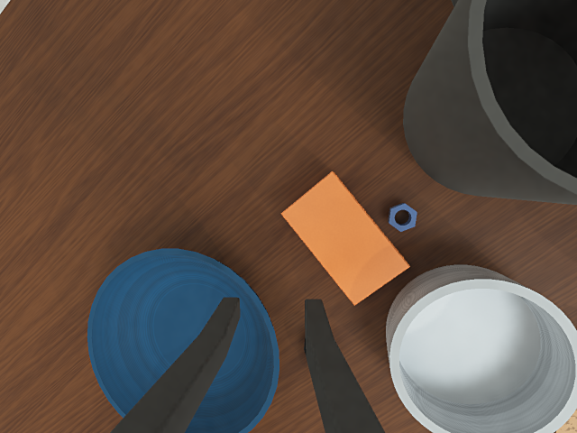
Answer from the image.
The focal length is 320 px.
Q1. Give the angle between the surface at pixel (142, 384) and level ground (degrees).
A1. 46

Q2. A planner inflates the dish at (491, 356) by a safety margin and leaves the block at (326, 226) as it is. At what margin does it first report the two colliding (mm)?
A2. 11

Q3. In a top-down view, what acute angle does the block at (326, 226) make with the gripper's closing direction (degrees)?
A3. 50

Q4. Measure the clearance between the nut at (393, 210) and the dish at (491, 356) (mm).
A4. 26

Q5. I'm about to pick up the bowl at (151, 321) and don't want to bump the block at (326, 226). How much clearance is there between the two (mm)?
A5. 35

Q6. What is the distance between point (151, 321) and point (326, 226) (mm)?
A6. 129

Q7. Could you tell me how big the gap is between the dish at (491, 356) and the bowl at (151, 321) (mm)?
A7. 54

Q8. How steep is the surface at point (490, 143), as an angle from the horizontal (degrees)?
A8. 90

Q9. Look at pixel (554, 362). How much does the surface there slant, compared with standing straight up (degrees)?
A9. 2

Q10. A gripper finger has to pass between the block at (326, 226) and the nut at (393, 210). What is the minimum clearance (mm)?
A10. 5

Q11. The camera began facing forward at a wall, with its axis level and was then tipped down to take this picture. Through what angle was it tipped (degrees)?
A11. 77

